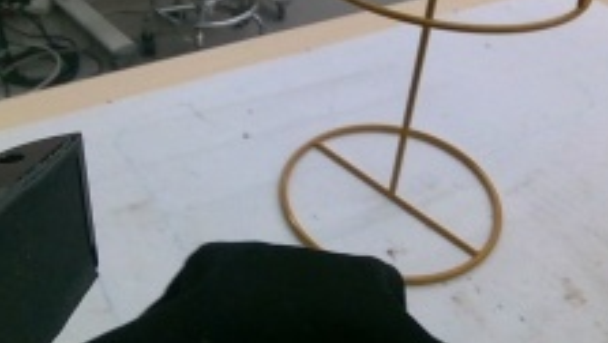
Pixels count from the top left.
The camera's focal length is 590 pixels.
- What is the Euclidean distance between the spot at pixel (404, 83) and the spot at pixel (189, 181) (centimeters)?
- 23.0 cm
- What's the z-distance of the spot at pixel (593, 121) from the camera (centimeters)?
- 52.3 cm
- The spot at pixel (137, 39) or the spot at pixel (404, 83), which one's closer?
- The spot at pixel (404, 83)
- Report the depth value at the spot at pixel (189, 181). Report lengths in centimeters.
- 43.4 cm
- Please tell me the depth of the spot at pixel (287, 238) as seen from the camera. Report lengths in centimeters.
- 39.8 cm
